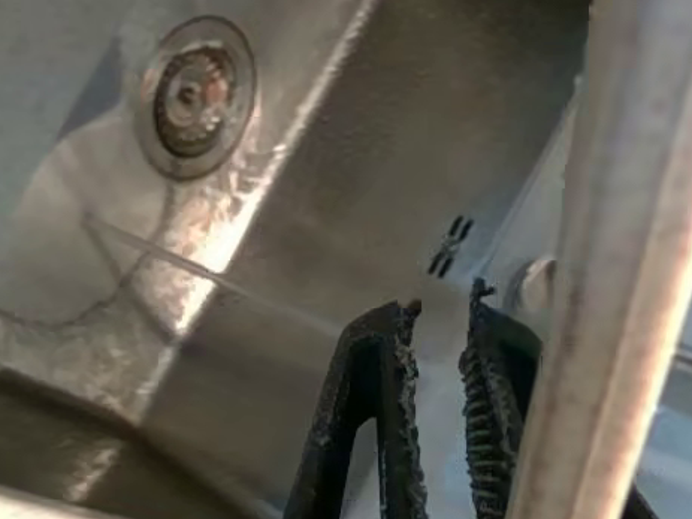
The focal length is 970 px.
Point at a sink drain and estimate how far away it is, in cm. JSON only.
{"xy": [201, 78], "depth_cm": 68.5}
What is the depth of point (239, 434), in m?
0.743
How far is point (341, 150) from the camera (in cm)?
77.3
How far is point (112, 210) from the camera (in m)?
0.665
